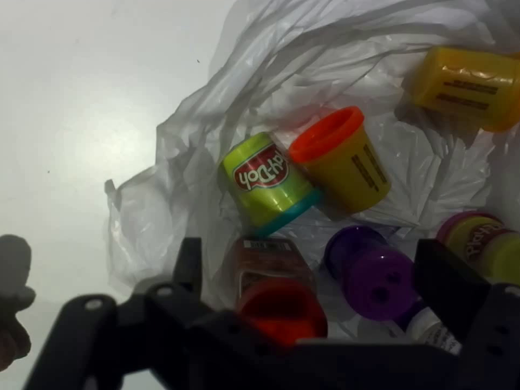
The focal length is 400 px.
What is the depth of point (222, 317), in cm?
9.6
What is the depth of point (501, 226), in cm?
26.0
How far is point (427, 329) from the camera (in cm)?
22.6
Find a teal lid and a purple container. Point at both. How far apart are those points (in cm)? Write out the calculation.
Teal lid: at (313, 196), depth: about 24.0 cm
Purple container: at (371, 268), depth: about 23.3 cm
Gap in the image plane: about 5.3 cm
Depth gap = 24.0 - 23.3 = 0.7 cm
Straight-line distance = sqrt(gap in the image plane^2 + depth gap^2) = sqrt(5.3^2 + 0.7^2) = 5.3 cm
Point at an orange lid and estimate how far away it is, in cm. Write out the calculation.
Position in the image: (327, 133)
Edge pixels: (291, 158), (360, 111)
Apparent size = sqrt((360 - 291)^2 + (158 - 111)^2) = 83 px
True size: about 5.0 cm
Depth = focal length * true size / apparent size = 400 * 5.0 / 83 = 24.1 cm
